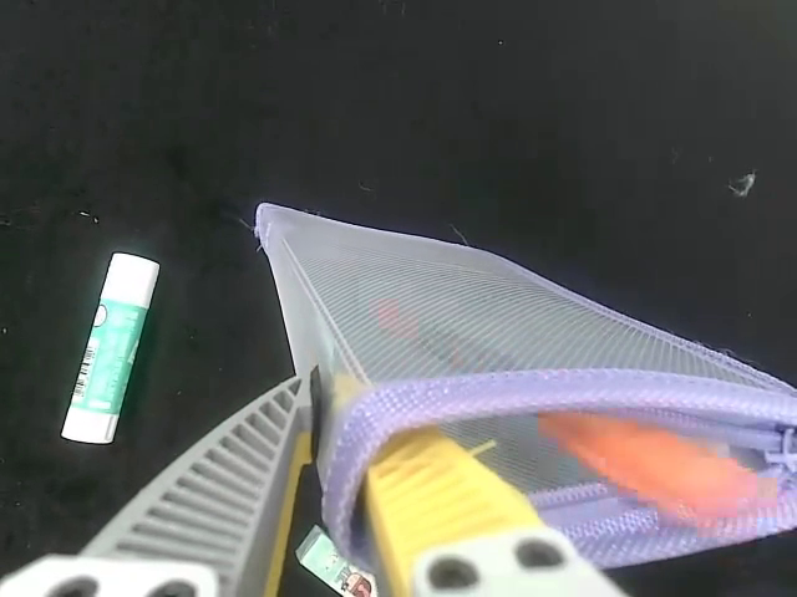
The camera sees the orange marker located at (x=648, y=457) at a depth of 5 in.
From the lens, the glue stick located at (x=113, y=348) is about 10 in away.
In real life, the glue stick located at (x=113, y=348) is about 3 in long.
